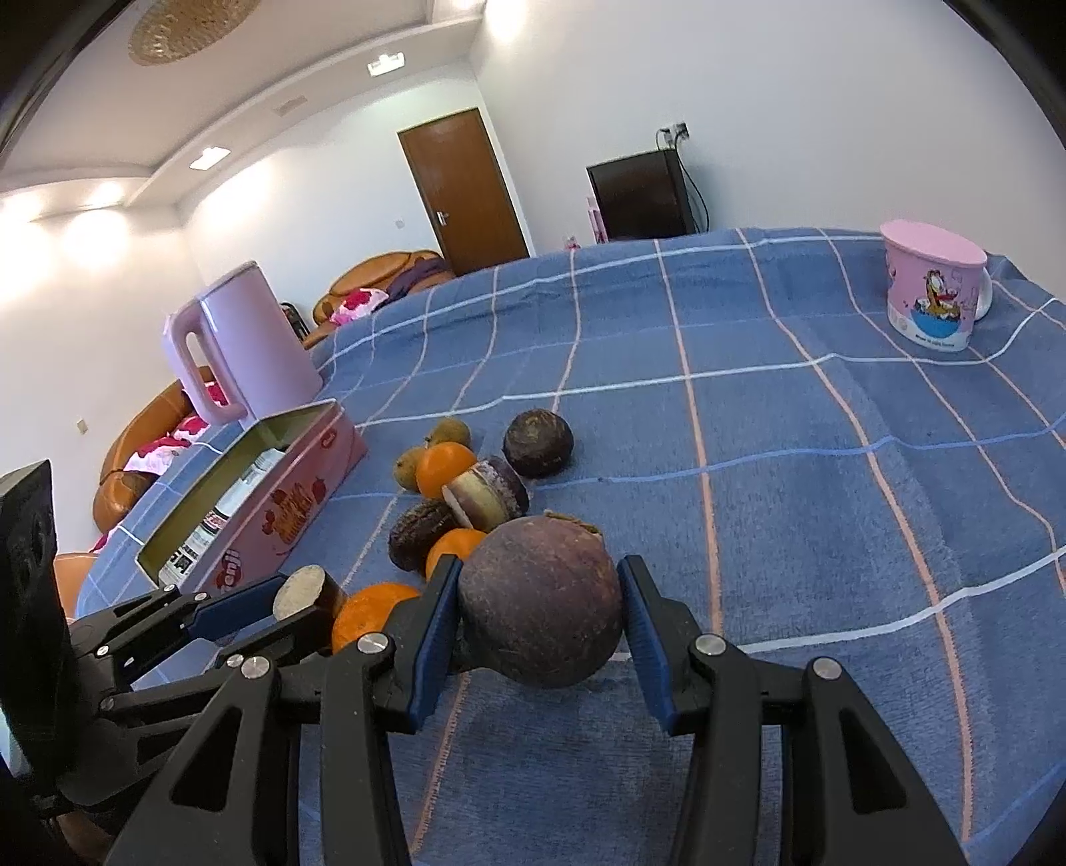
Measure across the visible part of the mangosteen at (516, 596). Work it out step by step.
Physical size ~ 4.2 cm
Edge pixels: (457, 591), (623, 607)
Size in pixels = sqrt((623 - 457)**2 + (607 - 591)**2) = 167 px
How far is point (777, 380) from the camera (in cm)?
22.0
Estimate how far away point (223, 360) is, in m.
0.388
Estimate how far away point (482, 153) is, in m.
3.382
